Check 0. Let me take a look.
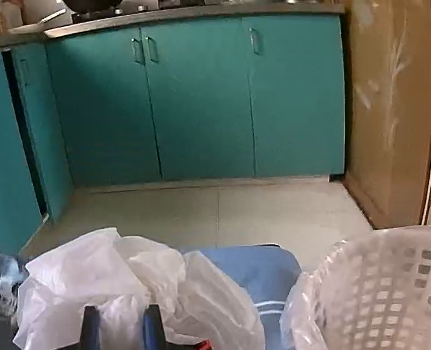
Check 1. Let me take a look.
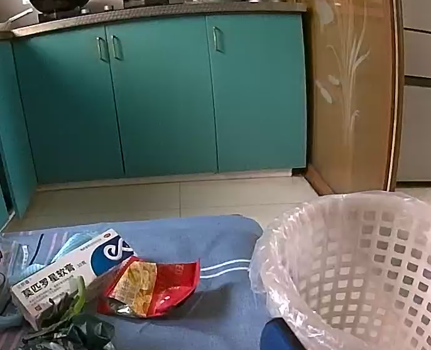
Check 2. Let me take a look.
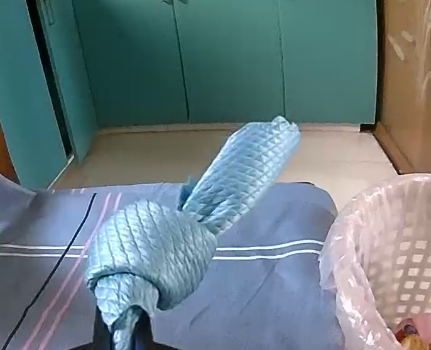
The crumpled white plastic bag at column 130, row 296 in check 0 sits 11 cm from the camera.
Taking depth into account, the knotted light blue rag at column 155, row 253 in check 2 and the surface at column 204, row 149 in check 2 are 146 cm apart.
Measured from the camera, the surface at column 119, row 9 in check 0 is 177 cm away.
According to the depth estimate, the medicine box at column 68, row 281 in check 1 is 34 cm from the camera.
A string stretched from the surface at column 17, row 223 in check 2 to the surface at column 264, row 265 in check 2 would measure 30 cm.
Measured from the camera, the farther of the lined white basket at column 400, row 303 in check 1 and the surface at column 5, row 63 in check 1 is the surface at column 5, row 63 in check 1.
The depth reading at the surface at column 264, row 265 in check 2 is 34 cm.
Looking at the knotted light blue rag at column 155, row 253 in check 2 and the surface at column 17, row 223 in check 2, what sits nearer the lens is the knotted light blue rag at column 155, row 253 in check 2.
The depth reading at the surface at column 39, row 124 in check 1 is 159 cm.
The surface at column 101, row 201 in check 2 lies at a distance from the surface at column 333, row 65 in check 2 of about 137 cm.
